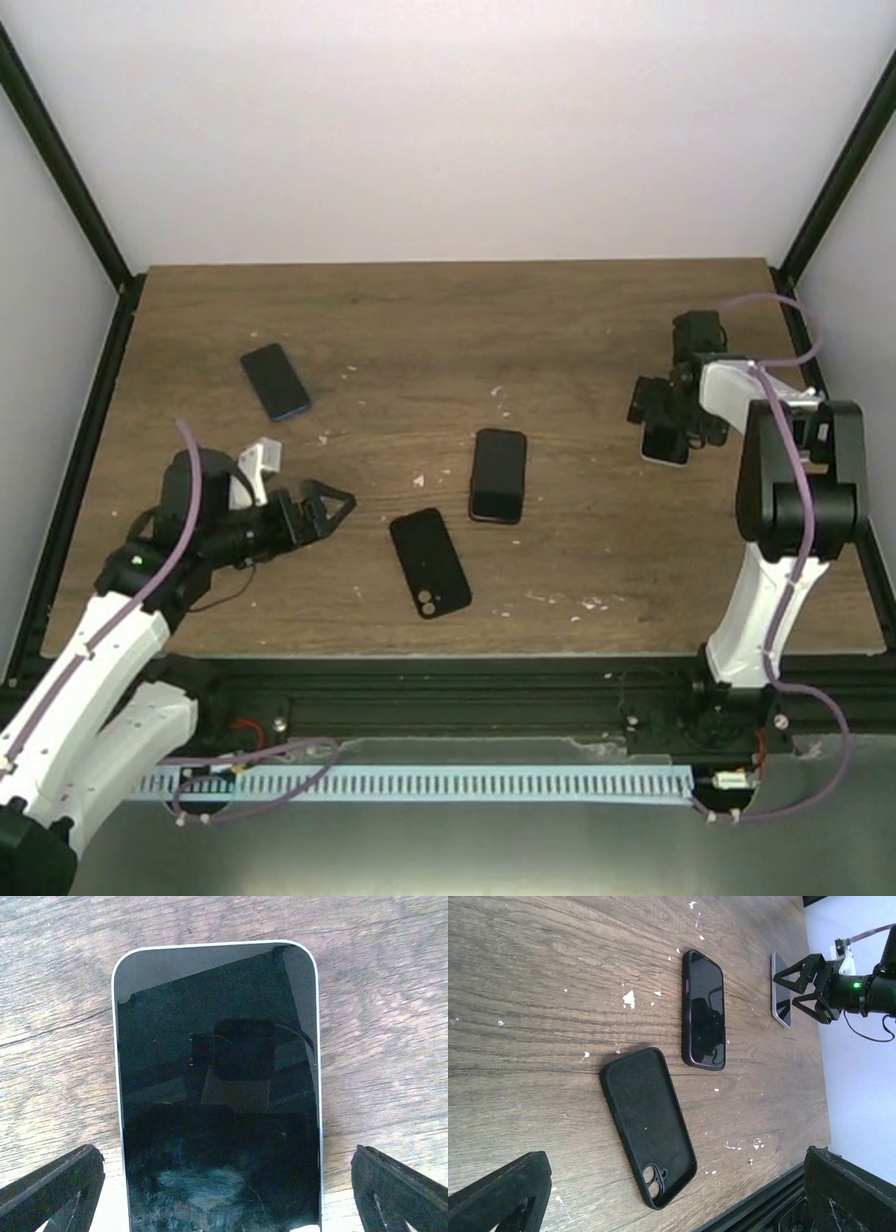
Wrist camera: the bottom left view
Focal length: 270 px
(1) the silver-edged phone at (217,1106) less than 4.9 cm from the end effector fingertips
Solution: Yes
